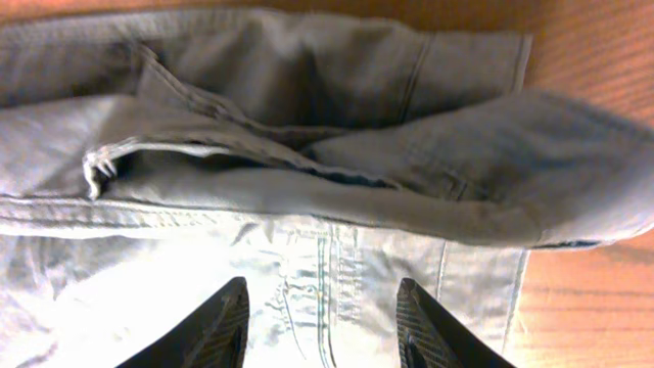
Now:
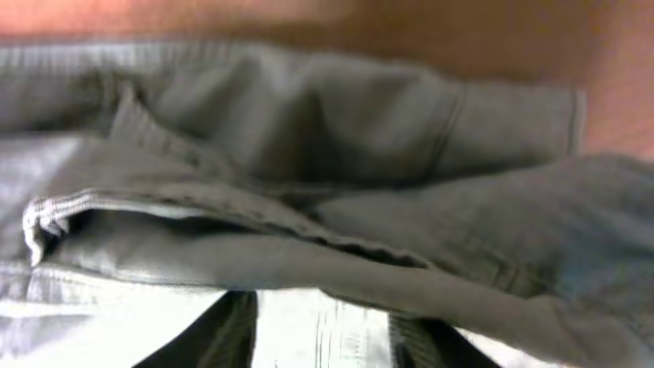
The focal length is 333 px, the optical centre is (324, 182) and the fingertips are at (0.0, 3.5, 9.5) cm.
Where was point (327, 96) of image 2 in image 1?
[318, 50]
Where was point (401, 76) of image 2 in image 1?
[377, 28]
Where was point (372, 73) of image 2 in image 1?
[354, 27]
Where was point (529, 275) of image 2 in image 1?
[475, 187]
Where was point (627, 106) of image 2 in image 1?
[574, 47]
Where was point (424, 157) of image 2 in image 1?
[398, 99]
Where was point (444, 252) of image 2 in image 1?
[412, 175]
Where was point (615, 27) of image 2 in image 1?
out of view
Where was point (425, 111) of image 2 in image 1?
[397, 58]
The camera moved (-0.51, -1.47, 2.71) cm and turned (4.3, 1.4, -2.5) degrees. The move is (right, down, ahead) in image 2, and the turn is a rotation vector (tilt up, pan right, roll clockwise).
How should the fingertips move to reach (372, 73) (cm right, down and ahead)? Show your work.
In image 1: (354, 27)
Lens distortion: small
Without the rotation = (354, 27) rotated by (-4.3, -1.4, 2.5) degrees = (351, 58)
Disparity in x = 351 - 372 = -21 px
Pixels from centre = 351 - 324 = 27 px
Depth = (focal length * move right - pixels from centre * move ahead) / disparity = (333 * (-0.51) - 27 * 2.71) / (-21) = (-169.83 - 73.17) / (-21) = -243 / (-21) = 11.6 cm
Right of the camera = (x - centre x) * depth / focal length = (372 - 324) * 11.6 / 333 = 1.7 cm
Down from the camera = (y - centre y) * depth / focal length = (73 - 182) * 11.6 / 333 = -3.8 cm
Offset = (right, down, depth) - fingertips = (1.7, -3.8, 11.6) - (0.0, 3.5, 9.5) = (1.7, -7.3, 2.1) cm
Would closing now pinch that exact spot? no
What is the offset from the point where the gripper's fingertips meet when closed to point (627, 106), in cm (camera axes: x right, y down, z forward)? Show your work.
In image 1: (574, 47)
Lens distortion: small
Without the rotation = (574, 47) rotated by (-4.3, -1.4, 2.5) degrees = (560, 88)
Disparity in x = 560 - 627 = -67 px
Pixels from centre = 560 - 324 = 236 px
Depth = (focal length * move right - pixels from centre * move ahead) / disparity = (333 * (-0.51) - 236 * 2.71) / (-67) = (-169.83 - 639.56) / (-67) = -809.39 / (-67) = 12.1 cm
Right of the camera ≈ 11.2 cm
Down from the camera ≈ -2.8 cm
Offset = (right, down, depth) - fingertips = (11.2, -2.8, 12.1) - (0.0, 3.5, 9.5) = (11.2, -6.3, 2.6) cm
Would closing now pinch that exact spot? no
